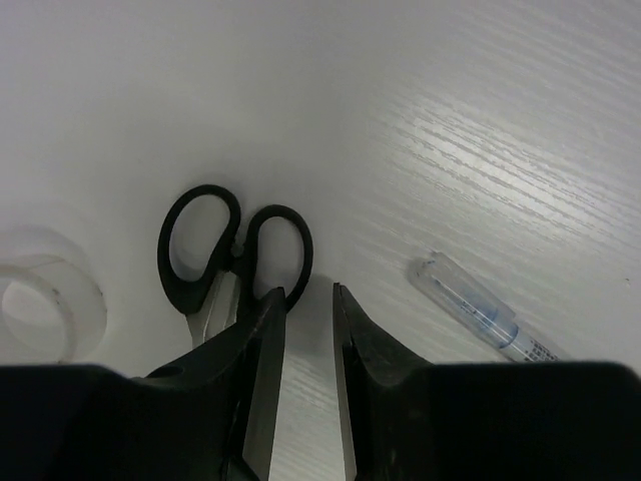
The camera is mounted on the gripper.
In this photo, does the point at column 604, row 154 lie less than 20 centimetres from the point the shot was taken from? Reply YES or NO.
YES
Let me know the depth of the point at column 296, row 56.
approximately 14.4 centimetres
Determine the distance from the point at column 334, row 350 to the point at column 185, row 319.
approximately 6.1 centimetres
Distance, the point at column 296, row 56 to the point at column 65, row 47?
approximately 8.7 centimetres
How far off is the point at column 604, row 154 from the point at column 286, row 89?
approximately 12.0 centimetres
